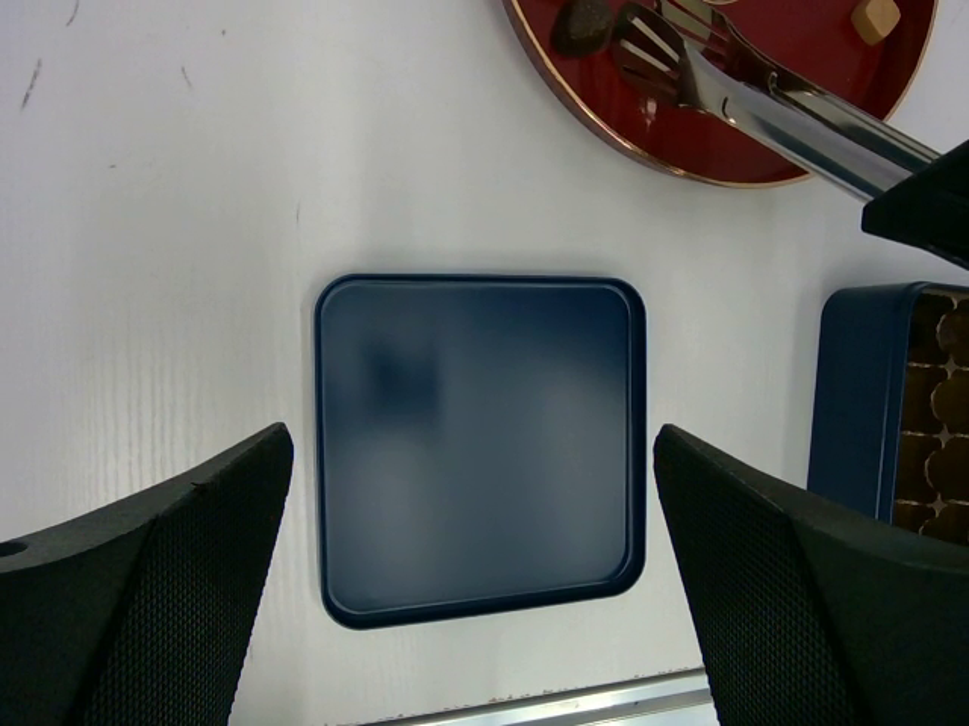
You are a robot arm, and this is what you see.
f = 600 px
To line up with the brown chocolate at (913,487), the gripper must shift right.
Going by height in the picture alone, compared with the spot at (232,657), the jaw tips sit higher.
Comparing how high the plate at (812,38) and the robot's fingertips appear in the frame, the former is higher.
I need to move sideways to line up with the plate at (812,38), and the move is 8.4 inches to the right.
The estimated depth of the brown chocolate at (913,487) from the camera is 14.0 inches.
